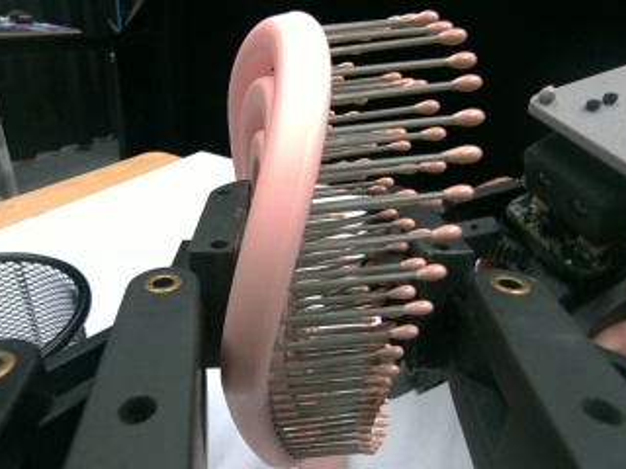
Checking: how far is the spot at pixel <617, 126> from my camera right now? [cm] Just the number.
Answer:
16.3
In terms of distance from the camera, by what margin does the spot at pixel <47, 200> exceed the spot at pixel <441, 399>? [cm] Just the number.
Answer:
20.6
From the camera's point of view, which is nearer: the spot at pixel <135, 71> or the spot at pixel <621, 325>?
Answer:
spot at pixel <621, 325>
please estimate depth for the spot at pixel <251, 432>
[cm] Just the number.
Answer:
8.4
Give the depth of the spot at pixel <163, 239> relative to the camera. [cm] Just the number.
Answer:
40.6
